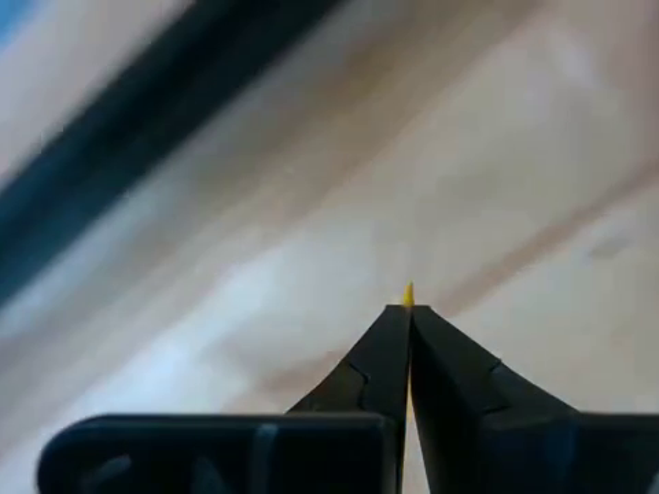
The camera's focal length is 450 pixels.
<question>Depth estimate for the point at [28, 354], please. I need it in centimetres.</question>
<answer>15.4</answer>
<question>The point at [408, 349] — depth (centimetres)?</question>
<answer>8.0</answer>
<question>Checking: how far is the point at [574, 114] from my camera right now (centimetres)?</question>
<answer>11.9</answer>
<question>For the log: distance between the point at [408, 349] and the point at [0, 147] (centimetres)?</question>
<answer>12.1</answer>
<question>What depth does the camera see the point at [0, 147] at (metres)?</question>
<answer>0.128</answer>
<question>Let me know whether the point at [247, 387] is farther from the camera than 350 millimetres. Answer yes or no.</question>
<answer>No</answer>
